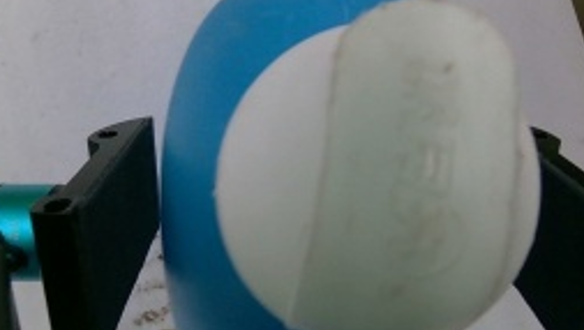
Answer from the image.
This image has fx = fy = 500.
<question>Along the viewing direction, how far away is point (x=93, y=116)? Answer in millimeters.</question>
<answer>229</answer>
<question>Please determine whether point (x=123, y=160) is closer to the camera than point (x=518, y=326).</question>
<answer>yes</answer>
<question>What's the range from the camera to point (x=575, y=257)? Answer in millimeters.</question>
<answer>83</answer>
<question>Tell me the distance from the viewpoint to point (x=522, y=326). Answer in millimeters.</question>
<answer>253</answer>
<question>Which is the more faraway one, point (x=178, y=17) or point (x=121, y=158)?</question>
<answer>point (x=178, y=17)</answer>
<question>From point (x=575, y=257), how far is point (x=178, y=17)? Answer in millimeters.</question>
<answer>199</answer>
